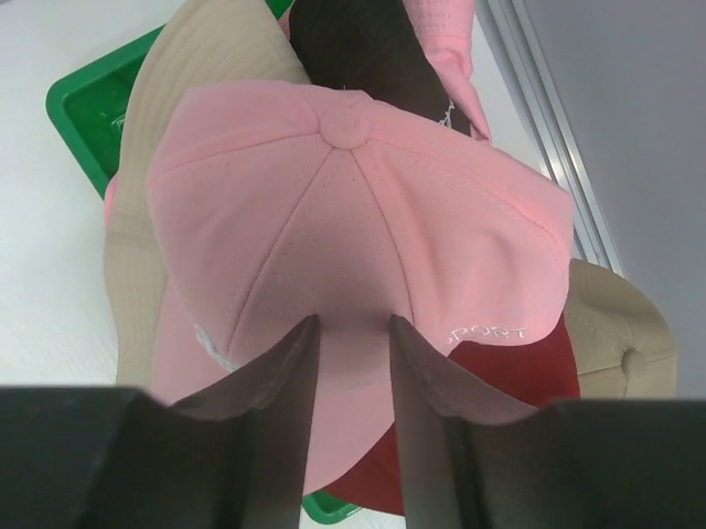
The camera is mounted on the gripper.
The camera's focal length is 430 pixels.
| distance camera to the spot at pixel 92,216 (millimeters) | 342 |
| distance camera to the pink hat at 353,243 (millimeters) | 151 |
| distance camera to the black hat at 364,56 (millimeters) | 247 |
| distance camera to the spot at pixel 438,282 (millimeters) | 162 |
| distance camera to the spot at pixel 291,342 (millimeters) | 113 |
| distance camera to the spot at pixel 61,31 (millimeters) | 324 |
